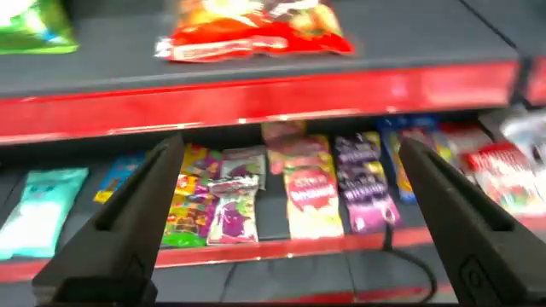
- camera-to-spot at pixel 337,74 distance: 25.7 cm
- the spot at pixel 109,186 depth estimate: 63.8 cm
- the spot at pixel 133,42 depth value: 29.8 cm
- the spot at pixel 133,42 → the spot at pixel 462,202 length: 32.5 cm
